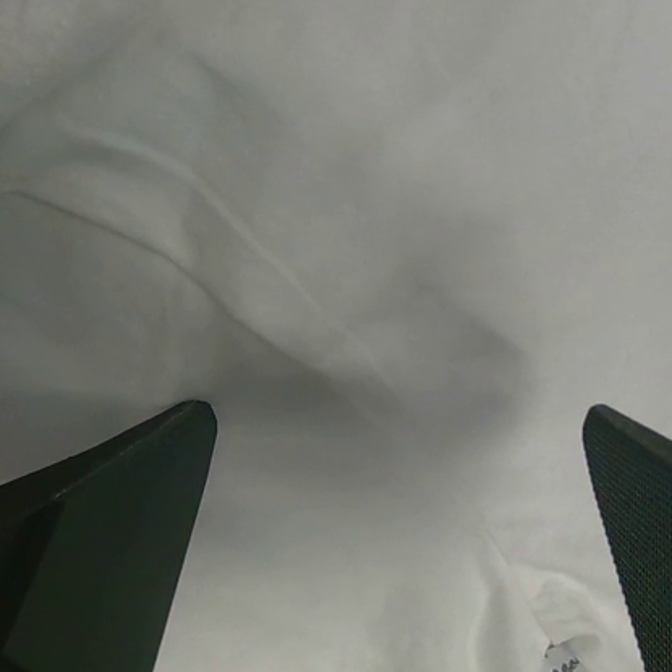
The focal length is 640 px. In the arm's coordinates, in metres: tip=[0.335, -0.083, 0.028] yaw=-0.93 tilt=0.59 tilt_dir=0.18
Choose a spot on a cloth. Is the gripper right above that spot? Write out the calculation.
Cloth: at (402, 206)
Going straight down, the gripper lands at: (377, 394)
Offset right in the image ≈ 0.007 m
Offset up in the image ≈ 0.047 m
Image right, in the arm's axes = (cos(yaw), sin(yaw)) = (cos(-0.93), sin(-0.93)) = (0.598, -0.802)
Image up, in the arm's axes = (-sin(yaw), cos(yaw)) = (0.802, 0.598)
Move = offset right × image right + offset up × image up = 0.007 × (0.598, -0.802) + 0.047 × (0.802, 0.598) = (0.042, 0.022) m
Goal = tip + move = (0.335, -0.083) + (0.042, 0.022) = (0.377, -0.061) m
Distance to move = √(0.042² + 0.022²) = 0.047 m
Lined up (within 0.02 m)? 0.047 ≥ 0.02, so no
